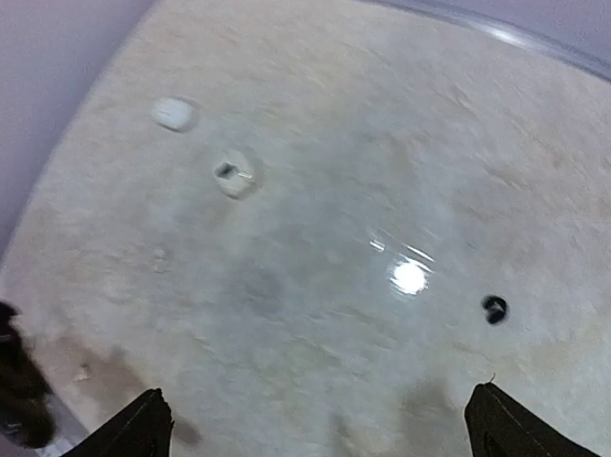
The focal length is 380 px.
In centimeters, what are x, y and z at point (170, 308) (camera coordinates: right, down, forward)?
(-15.3, 9.2, 40.3)

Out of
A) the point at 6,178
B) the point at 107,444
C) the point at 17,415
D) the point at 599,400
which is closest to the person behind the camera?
the point at 107,444

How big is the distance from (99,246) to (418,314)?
40.7 centimetres

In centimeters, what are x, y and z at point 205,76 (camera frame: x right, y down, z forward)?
(-14.0, -21.0, 48.2)

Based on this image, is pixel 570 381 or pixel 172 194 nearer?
pixel 570 381

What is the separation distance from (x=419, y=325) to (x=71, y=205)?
1.666 feet

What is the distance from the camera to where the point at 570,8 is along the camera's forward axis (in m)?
0.311

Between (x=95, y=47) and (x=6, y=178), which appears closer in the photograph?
(x=6, y=178)

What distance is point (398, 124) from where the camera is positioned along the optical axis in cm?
38.3

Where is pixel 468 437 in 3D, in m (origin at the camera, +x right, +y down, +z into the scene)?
(0.147, 0.193, 0.285)

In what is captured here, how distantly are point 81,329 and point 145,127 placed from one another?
0.970ft

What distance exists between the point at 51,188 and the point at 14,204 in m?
0.146

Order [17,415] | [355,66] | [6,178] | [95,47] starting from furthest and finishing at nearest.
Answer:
[95,47], [6,178], [355,66], [17,415]

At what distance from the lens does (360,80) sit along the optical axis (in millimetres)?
411

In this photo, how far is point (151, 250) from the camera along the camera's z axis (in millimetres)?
430

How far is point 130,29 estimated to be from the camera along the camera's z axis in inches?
22.93

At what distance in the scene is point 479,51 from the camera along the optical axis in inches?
14.93

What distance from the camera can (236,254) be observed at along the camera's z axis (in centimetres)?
39.6

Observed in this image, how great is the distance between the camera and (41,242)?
501 mm

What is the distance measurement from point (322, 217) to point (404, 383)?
18.1 centimetres

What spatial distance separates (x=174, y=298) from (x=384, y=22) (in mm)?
425

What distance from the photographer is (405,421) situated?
30.6 centimetres
